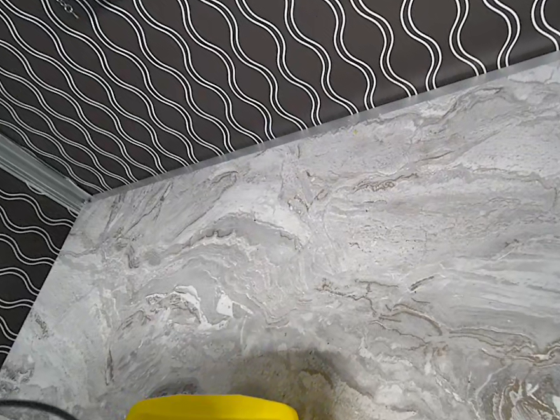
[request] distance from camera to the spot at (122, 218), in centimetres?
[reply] The camera is 76.9 centimetres from the spot at (122, 218).
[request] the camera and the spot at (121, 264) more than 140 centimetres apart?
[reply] No.
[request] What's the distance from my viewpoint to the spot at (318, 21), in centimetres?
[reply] I'd say 50.1 centimetres.
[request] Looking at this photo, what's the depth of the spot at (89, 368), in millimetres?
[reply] I'd estimate 593 millimetres.
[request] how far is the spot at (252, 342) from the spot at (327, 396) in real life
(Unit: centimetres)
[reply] Somewhere around 11.4 centimetres.
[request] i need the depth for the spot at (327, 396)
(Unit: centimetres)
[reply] Looks like 34.9 centimetres.
